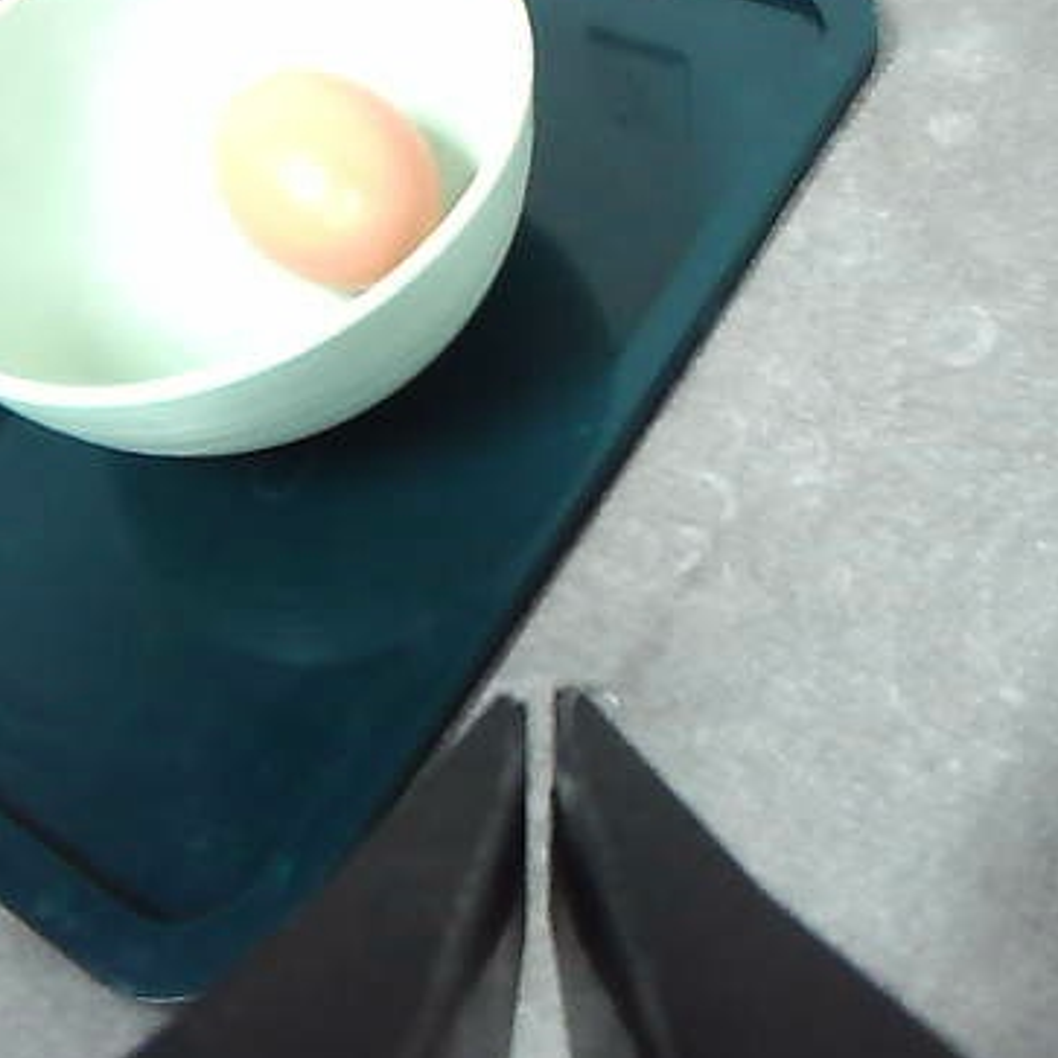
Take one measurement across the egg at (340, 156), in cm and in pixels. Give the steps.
Physical span ≈ 4.0 cm
Edges: (253, 244), (391, 106)
Apparent span = √((391 - 253)² + (244 - 106)²) = 195 px
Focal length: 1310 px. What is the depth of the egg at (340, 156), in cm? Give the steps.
Distance from the camera = focal length · physical span / apparent span = 1310 · 4.0 / 195 = 26.9 cm
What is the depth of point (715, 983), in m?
0.08
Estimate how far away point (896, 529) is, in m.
0.25
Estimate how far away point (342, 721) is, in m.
0.24
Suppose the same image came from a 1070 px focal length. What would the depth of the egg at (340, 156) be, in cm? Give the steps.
Distance from the camera = focal length · physical span / apparent span = 1070 · 4.0 / 195 = 21.9 cm
